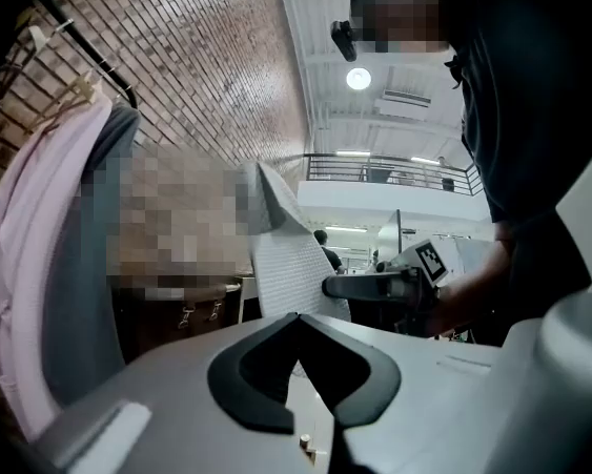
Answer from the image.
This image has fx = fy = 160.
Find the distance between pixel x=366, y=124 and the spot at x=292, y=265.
559cm

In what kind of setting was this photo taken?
It was taken in a high-ceilinged indoor space with a brick-patterned wall and a railed upper level.

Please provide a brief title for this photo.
Handheld Gripper Demonstration Indoors

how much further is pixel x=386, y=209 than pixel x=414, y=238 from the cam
75cm

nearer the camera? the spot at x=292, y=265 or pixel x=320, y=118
The spot at x=292, y=265

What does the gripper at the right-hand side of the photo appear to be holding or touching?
It appears to be holding or touching a pale item with a textured, fabric-like surface.

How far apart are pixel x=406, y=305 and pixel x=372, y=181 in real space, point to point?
374cm

